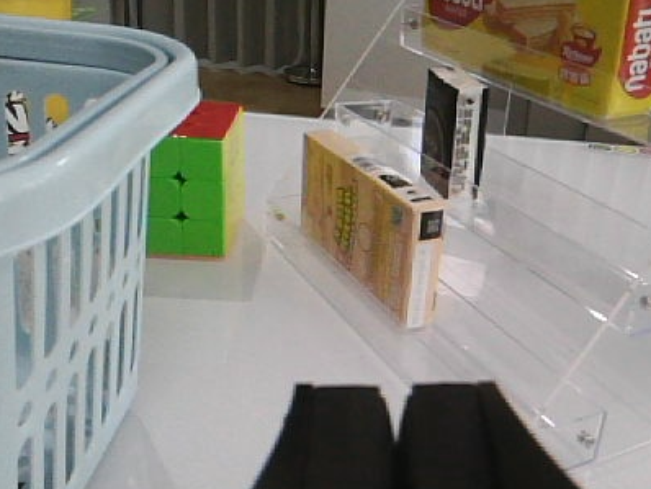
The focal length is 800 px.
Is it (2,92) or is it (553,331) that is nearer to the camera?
(2,92)

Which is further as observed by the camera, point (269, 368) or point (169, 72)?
point (269, 368)

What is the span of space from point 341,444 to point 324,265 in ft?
1.57

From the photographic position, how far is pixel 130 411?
1.394 ft

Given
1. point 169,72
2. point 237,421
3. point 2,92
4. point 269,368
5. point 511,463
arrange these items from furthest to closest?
point 269,368 > point 237,421 > point 2,92 > point 169,72 > point 511,463

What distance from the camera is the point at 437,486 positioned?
90 mm

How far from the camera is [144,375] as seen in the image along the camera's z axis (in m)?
0.45

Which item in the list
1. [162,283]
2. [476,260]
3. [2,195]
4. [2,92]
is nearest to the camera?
[2,195]

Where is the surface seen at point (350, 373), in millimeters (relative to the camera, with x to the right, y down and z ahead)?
(15, 74, 462)

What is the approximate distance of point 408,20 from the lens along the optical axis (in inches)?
23.32

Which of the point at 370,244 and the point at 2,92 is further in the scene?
the point at 370,244

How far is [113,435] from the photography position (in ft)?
1.28

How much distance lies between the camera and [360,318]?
516mm

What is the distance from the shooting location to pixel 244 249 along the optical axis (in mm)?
599

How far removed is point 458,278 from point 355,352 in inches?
4.88

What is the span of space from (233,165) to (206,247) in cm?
6.2

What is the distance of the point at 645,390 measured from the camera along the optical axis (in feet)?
1.51

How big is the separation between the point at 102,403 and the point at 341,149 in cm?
25.6

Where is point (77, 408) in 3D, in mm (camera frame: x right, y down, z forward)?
(-98, 65, 332)

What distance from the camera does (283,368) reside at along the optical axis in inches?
18.28

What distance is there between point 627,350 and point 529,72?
184 mm

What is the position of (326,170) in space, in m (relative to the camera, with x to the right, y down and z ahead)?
(0.001, -0.051, 0.558)
